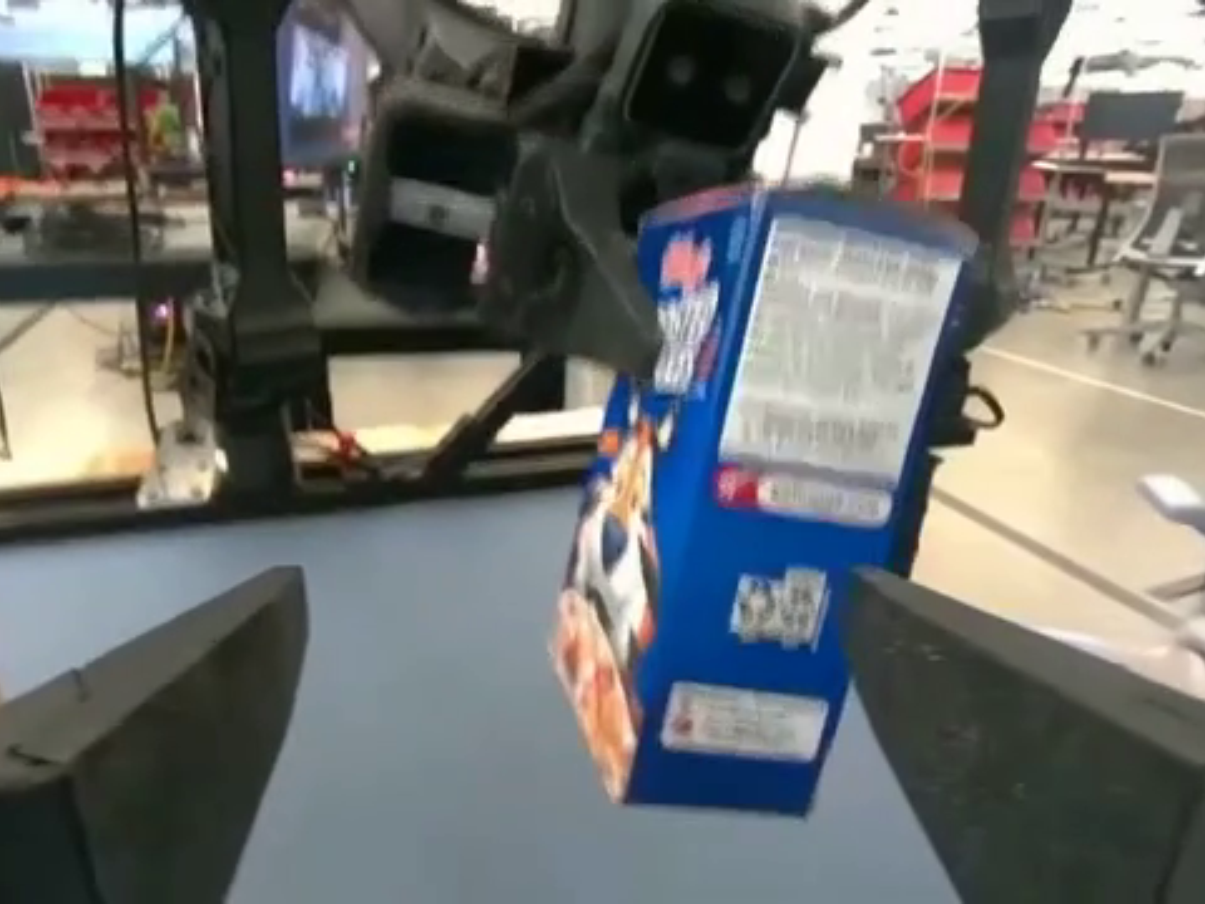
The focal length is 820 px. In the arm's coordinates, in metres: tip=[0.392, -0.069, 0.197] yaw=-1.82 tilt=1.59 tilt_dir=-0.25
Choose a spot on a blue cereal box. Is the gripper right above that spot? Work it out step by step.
Blue cereal box: at (761, 448)
Spot straight below the gripper: below the image
Gap right in the image ≈ 0.036 m
Gap up in the image ≈ 0.041 m
Image right, in the arm's axes = (cos(yaw), sin(yaw)) = (cos(-1.82), sin(-1.82)) = (-0.247, -0.969)
Image up, in the arm's axes = (-sin(yaw), cos(yaw)) = (0.969, -0.247)
Move = gap right × image right + gap up × image up = 0.036 × (-0.247, -0.969) + 0.041 × (0.969, -0.247) = (0.031, -0.045) m
New position = tip + move = (0.392, -0.069) + (0.031, -0.045) = (0.423, -0.114) m
Distance to move = √(0.031² + (-0.045)²) = 0.055 m
Lined up (within 0.02 m)? 0.055 ≥ 0.02, so no
